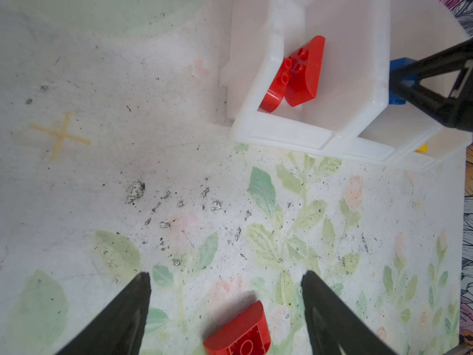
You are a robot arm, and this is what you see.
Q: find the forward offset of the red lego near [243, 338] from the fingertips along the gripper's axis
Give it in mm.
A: Approximately 31 mm.
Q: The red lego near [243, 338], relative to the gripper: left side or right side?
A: Right.
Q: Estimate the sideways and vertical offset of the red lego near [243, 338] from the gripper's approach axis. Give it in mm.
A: Right: 13 mm; down: 110 mm.
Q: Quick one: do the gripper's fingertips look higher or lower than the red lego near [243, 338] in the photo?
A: Higher.
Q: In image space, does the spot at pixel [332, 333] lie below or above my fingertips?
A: Below.
